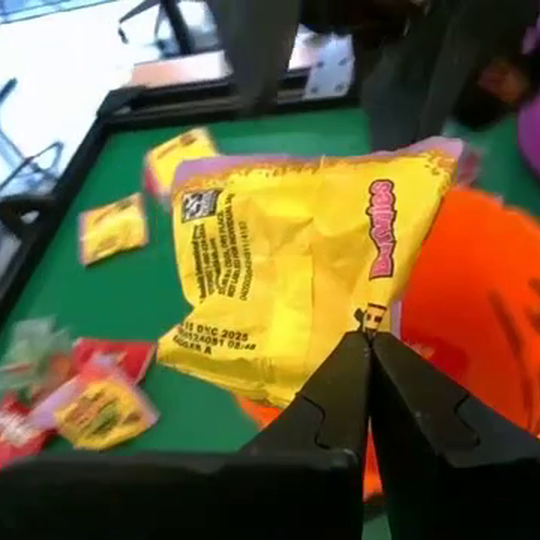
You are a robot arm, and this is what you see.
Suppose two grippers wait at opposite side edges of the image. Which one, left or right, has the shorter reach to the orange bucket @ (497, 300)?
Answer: right
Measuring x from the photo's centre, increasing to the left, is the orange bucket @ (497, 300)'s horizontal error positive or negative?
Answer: negative
